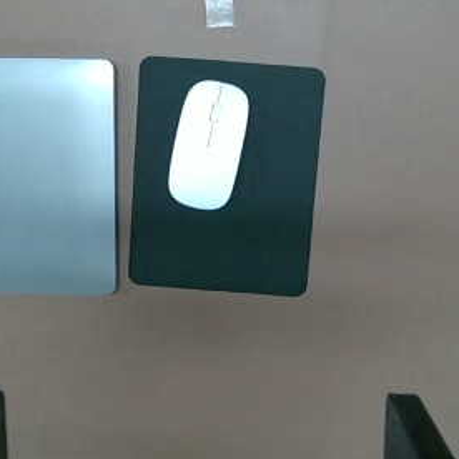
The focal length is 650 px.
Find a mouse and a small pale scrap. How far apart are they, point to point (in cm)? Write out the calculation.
Mouse: pixel (212, 125), depth ~ 57.0 cm
Small pale scrap: pixel (220, 0), depth ~ 55.7 cm
Offset in the image plane ~ 10.7 cm
Depth offset = 57.0 - 55.7 = 1.3 cm
Straight-line distance = sqrt(offset in the image plane**2 + depth offset**2) = sqrt(10.7**2 + 1.3**2) = 10.8 cm
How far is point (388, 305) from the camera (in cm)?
59.2
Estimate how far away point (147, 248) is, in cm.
58.6
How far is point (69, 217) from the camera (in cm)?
57.4
